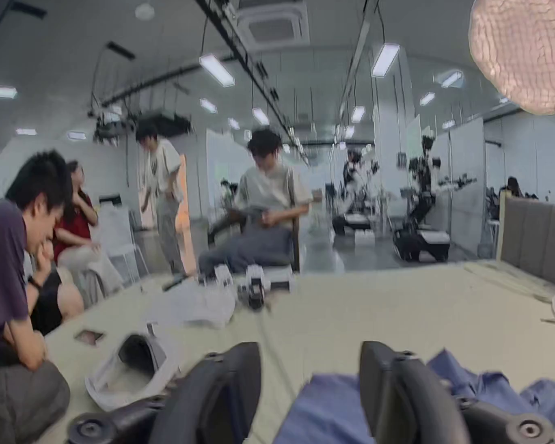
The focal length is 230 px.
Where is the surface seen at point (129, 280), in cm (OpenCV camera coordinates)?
(-171.2, 61.7, 225.6)

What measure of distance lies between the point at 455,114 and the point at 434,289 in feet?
26.551

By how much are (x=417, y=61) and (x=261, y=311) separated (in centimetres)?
759.9

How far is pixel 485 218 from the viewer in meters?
2.003

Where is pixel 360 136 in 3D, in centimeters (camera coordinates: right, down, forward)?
(257.9, -279.7, 675.6)

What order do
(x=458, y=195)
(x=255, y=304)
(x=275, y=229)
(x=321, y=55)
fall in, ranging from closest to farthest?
(x=255, y=304)
(x=275, y=229)
(x=458, y=195)
(x=321, y=55)

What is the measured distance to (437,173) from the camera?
2140 mm

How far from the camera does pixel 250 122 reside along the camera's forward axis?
7.323 meters

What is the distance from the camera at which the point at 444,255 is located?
2233 mm

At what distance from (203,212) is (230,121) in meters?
3.126

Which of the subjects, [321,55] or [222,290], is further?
[321,55]

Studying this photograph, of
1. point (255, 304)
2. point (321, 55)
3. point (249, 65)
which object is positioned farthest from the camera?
point (321, 55)

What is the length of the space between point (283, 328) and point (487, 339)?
1.881 ft

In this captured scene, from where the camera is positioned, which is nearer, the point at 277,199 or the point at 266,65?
the point at 277,199

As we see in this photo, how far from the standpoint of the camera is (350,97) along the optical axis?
628.8cm

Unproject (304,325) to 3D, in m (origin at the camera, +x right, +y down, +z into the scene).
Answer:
(0.073, 0.295, 0.607)

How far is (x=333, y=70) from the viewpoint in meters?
5.758

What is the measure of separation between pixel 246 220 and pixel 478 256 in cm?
279.4

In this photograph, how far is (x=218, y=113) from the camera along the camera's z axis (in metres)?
7.086

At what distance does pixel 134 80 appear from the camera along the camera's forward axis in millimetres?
5037

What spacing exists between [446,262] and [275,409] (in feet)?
9.212

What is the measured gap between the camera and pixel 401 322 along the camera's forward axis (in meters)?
0.546

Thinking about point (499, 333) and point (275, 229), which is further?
point (275, 229)
